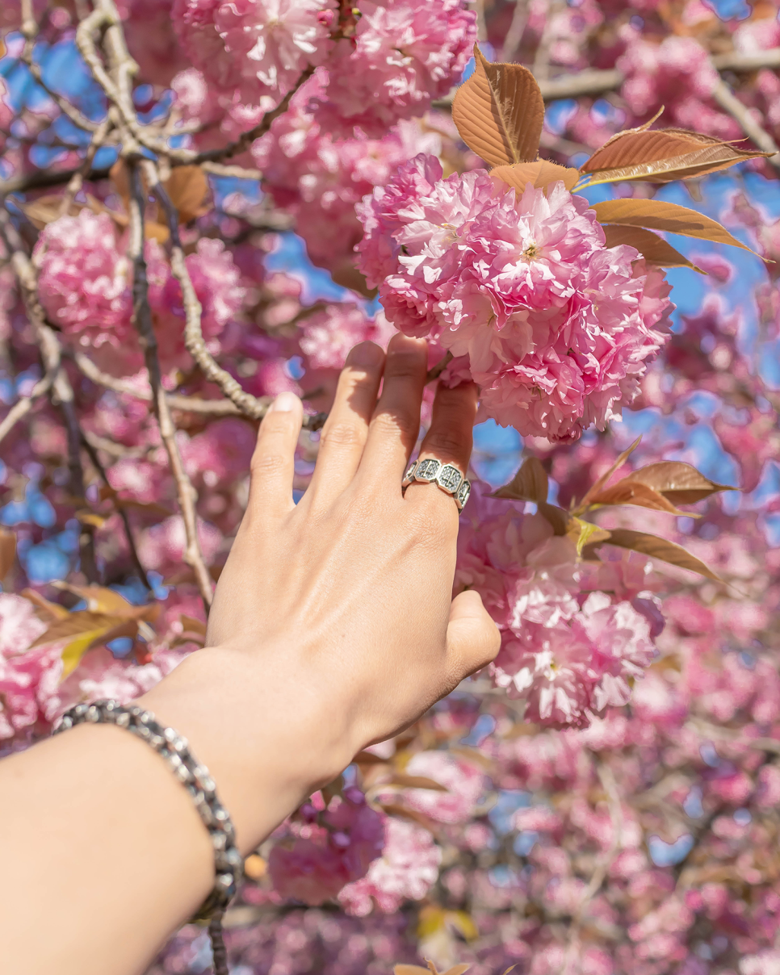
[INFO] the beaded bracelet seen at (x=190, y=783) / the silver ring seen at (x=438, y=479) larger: the beaded bracelet
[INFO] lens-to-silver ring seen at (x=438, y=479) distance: 330 mm
